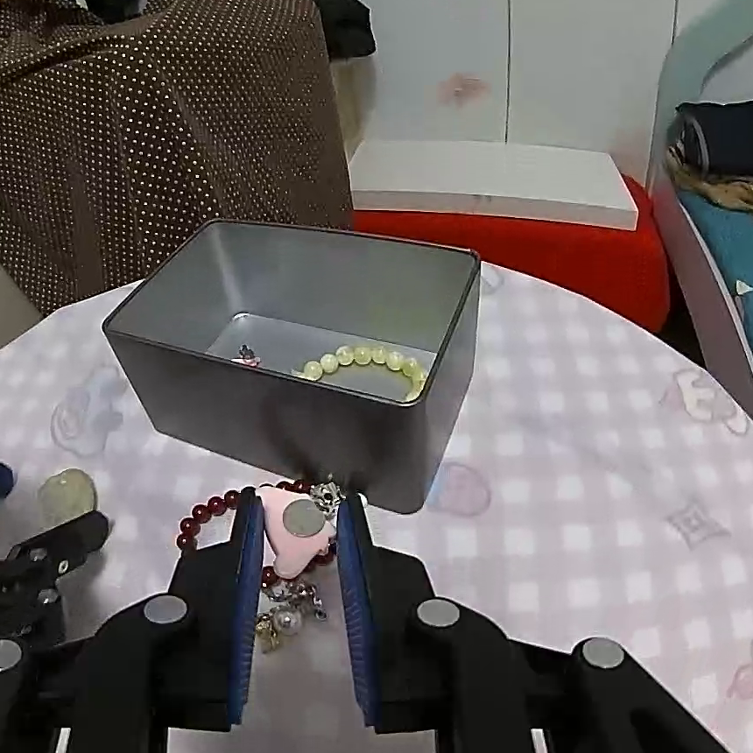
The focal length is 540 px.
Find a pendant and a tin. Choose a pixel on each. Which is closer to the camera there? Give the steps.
Pendant: at (66, 497), depth ≈ 23.9 cm
Tin: at (167, 366), depth ≈ 21.7 cm
Compare the depths: 21.7 < 23.9
Closer to the camera: tin
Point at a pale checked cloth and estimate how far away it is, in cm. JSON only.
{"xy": [605, 506], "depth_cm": 19.6}
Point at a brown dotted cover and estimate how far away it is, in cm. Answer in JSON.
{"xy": [141, 138], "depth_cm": 58.1}
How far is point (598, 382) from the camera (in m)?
0.24
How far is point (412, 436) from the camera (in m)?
0.18
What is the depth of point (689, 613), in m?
0.15
